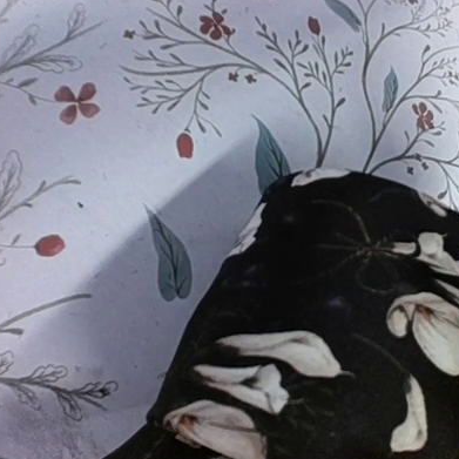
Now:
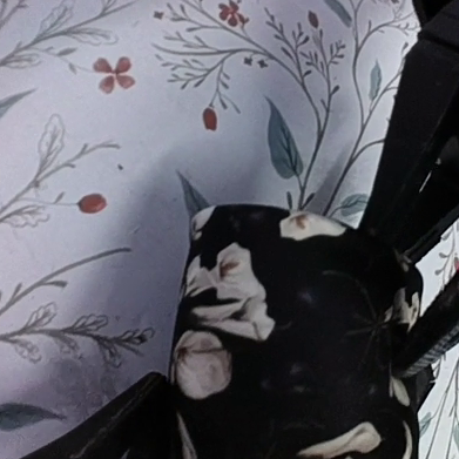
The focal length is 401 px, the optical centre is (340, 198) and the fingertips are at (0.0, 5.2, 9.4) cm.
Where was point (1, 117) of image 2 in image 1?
out of view
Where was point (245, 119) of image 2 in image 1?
[228, 142]
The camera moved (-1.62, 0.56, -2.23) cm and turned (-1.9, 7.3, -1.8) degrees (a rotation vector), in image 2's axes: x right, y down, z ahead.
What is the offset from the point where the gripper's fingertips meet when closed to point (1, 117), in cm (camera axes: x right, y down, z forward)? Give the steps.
Match in image 1: out of view, so can't triangulate
Estimated depth ≈ 8.1 cm
Right of the camera ≈ -9.2 cm
Down from the camera ≈ -2.2 cm
From the fingertips = (right, down, depth) - fingertips = (-9.2, -2.2, 8.1) - (0.0, 5.2, 9.4) = (-9.2, -7.4, -1.3) cm
Between the fingers? no
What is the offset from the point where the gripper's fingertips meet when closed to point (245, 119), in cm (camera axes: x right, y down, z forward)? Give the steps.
Match in image 1: (228, 142)
Lens distortion: small
Corrected for the turn = (228, 142) rotated by (1.9, -7.3, 1.8) degrees = (172, 121)
Parallax in x = 172 - 245 = -73 px
Pixels from centre = 172 - 340 = -168 px
Depth = (focal length * move right - pixels from centre * move ahead) / parallax = (401 * (-1.62) - (-168) * (-2.23)) / (-73) = (-649.62 - 374.64) / (-73) = -1024.26 / (-73) = 14.0 cm
Right of the camera ≈ -3.4 cm
Down from the camera ≈ -2.9 cm
From the fingertips = (right, down, depth) - fingertips = (-3.4, -2.9, 14.0) - (0.0, 5.2, 9.4) = (-3.4, -8.1, 4.6) cm
Between the fingers? no
